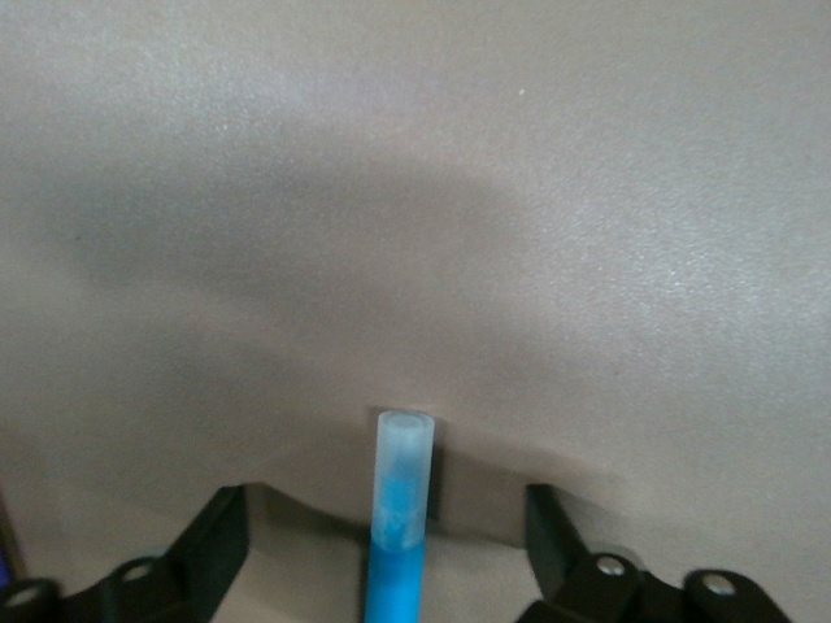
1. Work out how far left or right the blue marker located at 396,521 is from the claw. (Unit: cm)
right: 0.5 cm
